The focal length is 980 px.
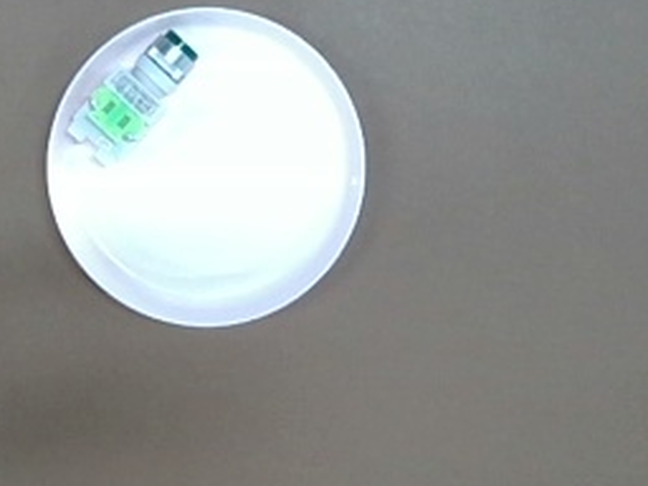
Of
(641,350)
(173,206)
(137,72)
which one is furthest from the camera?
(641,350)

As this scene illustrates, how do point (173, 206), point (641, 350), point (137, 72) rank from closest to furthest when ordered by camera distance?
point (137, 72) < point (173, 206) < point (641, 350)

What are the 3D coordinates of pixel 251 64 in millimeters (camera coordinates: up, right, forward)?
(104, -43, 572)

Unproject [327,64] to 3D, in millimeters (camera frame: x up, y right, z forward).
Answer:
(102, 1, 568)

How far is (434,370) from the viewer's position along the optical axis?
2.010 ft

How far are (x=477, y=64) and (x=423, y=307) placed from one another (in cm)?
14.8

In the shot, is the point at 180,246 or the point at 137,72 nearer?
the point at 137,72

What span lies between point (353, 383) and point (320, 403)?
24 mm

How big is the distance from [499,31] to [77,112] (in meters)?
0.251

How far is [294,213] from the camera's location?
23.07 inches

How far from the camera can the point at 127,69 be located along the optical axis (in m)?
0.546

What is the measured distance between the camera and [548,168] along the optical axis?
60.5 centimetres

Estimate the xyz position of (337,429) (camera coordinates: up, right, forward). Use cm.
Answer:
(-11.5, 0.7, 61.0)

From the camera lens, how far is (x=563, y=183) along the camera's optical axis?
608 millimetres

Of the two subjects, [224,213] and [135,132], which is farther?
[224,213]

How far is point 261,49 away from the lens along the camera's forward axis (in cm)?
56.9

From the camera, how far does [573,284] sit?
61.6 centimetres

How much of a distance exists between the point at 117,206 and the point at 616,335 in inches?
12.30

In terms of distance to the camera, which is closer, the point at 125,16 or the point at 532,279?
the point at 125,16

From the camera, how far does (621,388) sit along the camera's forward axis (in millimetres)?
627

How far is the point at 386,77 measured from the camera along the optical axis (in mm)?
588

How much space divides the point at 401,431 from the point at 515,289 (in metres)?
0.111

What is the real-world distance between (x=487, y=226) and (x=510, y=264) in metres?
0.027
